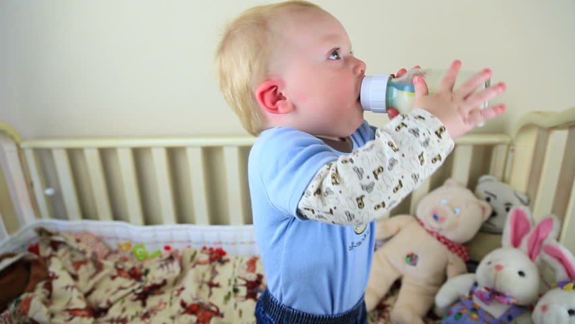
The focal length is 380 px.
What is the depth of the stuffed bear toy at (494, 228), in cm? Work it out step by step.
Endpoints: (525, 194), (468, 269)
True size: about 28.8 cm
Apparent size = sqrt((525 - 468)^2 + (269 - 194)^2) = 94 px
Depth = focal length * true size / apparent size = 380 * 28.8 / 94 = 116.4 cm
